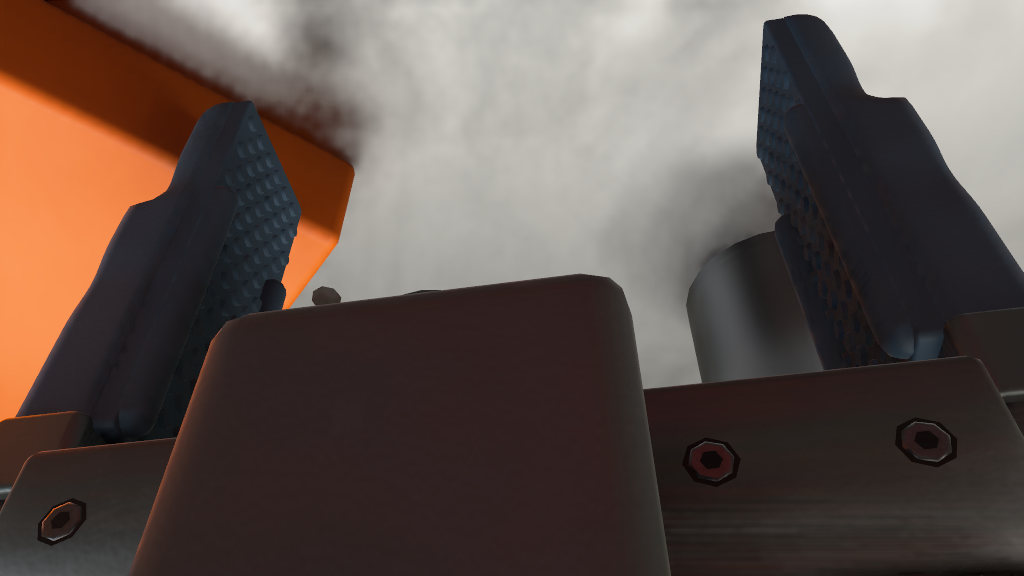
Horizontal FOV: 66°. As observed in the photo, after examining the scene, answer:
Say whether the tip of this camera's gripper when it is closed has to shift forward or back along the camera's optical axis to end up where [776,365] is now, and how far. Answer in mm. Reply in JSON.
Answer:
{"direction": "forward", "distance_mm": 30}

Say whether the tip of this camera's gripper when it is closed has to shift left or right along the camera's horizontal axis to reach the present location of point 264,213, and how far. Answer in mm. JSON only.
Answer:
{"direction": "left", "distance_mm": 46}

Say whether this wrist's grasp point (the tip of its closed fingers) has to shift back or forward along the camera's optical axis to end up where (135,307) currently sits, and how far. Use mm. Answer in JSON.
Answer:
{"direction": "back", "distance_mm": 44}

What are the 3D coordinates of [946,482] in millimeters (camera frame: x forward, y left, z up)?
(64, -35, -16)

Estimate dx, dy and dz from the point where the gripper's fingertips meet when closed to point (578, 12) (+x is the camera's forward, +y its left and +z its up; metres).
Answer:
(0.015, -0.015, 0.027)

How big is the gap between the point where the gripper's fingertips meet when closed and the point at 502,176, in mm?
46

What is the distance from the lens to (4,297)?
18.9 centimetres

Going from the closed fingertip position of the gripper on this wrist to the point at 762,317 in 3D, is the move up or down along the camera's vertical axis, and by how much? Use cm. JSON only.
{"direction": "down", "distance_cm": 3.9}

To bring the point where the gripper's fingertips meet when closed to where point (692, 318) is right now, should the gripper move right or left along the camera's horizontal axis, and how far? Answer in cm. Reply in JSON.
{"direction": "right", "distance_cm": 5.1}

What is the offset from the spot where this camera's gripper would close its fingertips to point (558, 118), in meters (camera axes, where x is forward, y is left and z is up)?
(0.034, -0.011, 0.008)

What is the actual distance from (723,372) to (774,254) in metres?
0.035

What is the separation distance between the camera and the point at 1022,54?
17.6 cm

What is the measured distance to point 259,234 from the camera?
145mm

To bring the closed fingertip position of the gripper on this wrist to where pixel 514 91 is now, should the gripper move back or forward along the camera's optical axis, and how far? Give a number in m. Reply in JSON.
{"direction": "forward", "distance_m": 0.029}

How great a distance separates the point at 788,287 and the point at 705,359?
28 millimetres

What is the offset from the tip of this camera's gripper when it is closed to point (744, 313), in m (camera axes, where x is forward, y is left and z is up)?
(0.045, -0.059, -0.038)

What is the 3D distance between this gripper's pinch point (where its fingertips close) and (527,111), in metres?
0.034

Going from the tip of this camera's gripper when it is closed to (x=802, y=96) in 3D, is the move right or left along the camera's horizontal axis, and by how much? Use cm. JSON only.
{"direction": "right", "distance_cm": 4.5}

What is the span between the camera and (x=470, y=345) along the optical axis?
0.053 meters

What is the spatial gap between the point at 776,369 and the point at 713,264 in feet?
0.142
